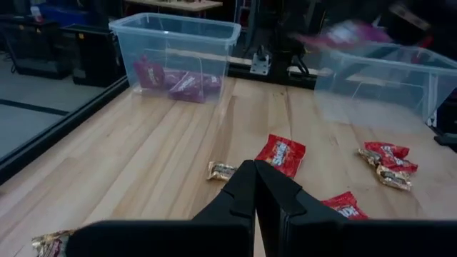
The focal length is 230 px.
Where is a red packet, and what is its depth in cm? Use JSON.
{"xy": [283, 152], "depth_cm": 39.1}
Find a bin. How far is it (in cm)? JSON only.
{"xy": [176, 47], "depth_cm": 45.6}
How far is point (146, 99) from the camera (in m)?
0.52
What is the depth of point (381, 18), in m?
0.27
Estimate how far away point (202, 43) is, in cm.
44.4
